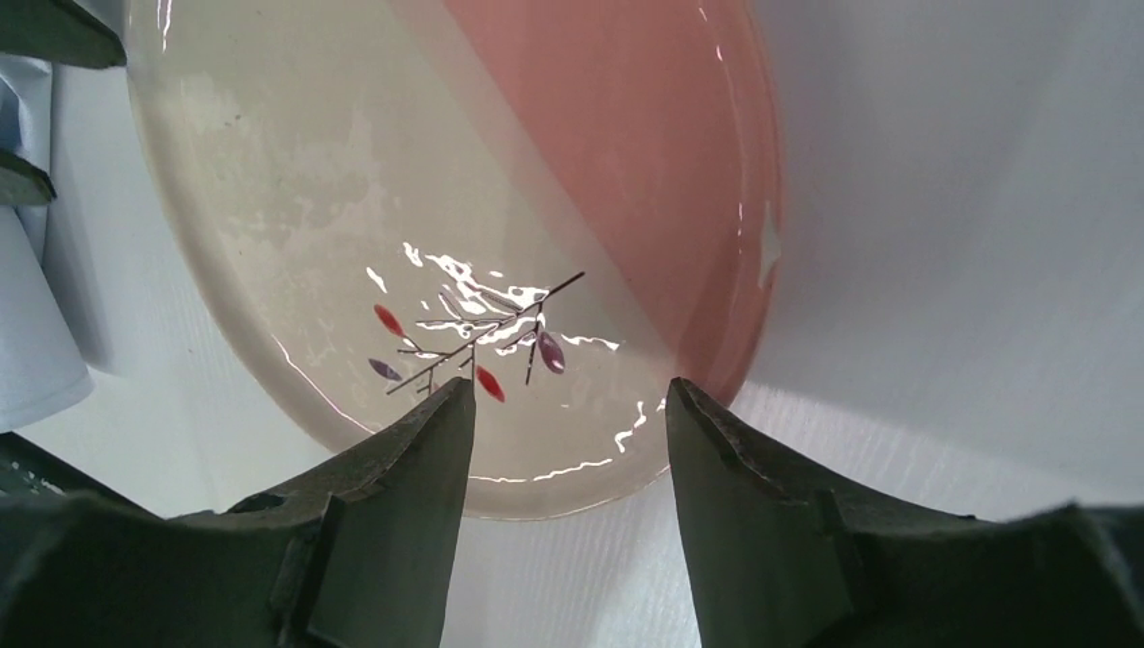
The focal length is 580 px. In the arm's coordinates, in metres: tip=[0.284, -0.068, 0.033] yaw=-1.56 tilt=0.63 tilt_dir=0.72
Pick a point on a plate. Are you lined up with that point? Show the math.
Plate: at (466, 176)
Going straight down, the gripper lands at: (597, 360)
Gap right in the picture ≈ -0.040 m
Gap up in the picture ≈ 0.047 m
Picture right, in the arm's axes = (cos(yaw), sin(yaw)) = (cos(-1.56), sin(-1.56)) = (0.011, -1.000)
Picture up, in the arm's axes = (-sin(yaw), cos(yaw)) = (1.000, 0.011)
Move = gap right * picture right + gap up * picture up = -0.040 * (0.011, -1.000) + 0.047 * (1.000, 0.011) = (0.047, 0.041) m
Target = tip + move = (0.284, -0.068) + (0.047, 0.041) = (0.331, -0.027) m
Length of the move = sqrt(0.047^2 + 0.041^2) = 0.062 m
Lined up (within 0.02 m)? 0.062 >= 0.02, so no
